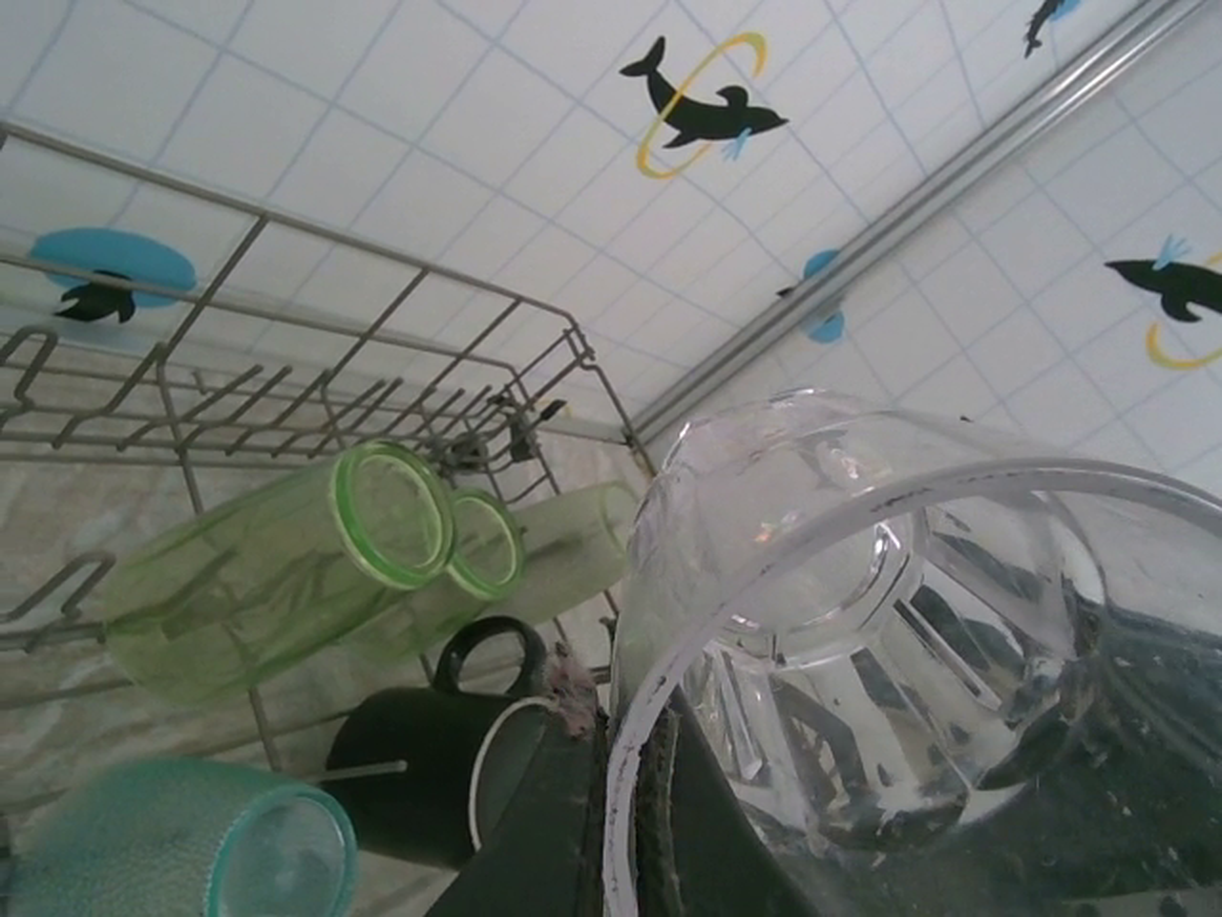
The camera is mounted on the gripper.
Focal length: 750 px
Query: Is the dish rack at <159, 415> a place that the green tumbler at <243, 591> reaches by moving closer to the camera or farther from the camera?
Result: Farther.
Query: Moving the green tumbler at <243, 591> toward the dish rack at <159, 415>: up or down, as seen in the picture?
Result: Up.
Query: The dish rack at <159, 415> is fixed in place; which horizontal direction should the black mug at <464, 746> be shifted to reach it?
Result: Left.
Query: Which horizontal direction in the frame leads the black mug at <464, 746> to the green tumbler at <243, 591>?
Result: Left.
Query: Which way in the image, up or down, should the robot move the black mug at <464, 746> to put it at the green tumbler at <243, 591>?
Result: Up.
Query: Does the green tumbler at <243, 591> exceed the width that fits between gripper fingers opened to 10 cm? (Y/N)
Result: N.
